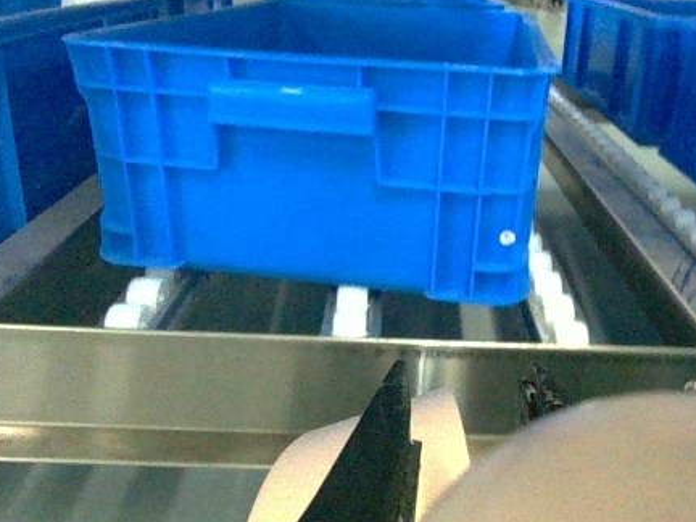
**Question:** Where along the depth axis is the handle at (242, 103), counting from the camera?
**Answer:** 38.5 centimeters, roughly.

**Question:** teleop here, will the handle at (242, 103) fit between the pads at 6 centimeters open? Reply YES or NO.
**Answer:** YES

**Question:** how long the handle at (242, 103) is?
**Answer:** Maybe 10.3 centimeters.

